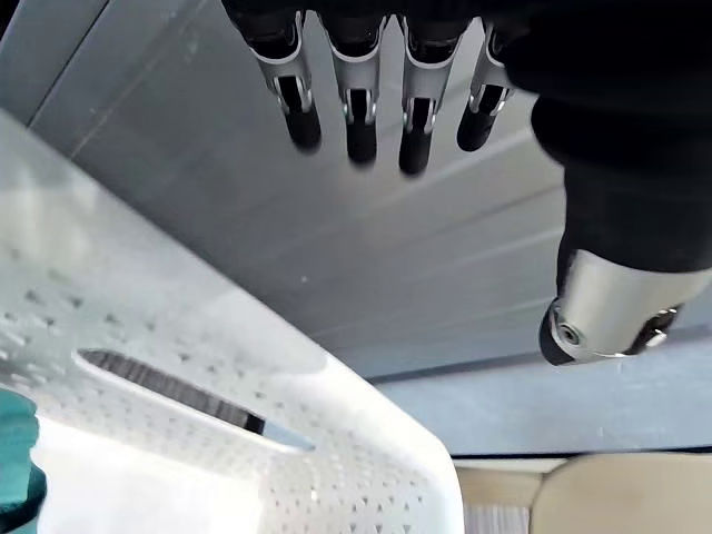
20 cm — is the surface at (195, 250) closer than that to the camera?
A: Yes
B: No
B
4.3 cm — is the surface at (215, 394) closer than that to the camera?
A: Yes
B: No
B
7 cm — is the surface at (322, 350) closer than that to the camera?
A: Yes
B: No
B
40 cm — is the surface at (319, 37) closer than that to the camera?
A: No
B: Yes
B
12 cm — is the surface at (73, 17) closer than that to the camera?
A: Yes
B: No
B
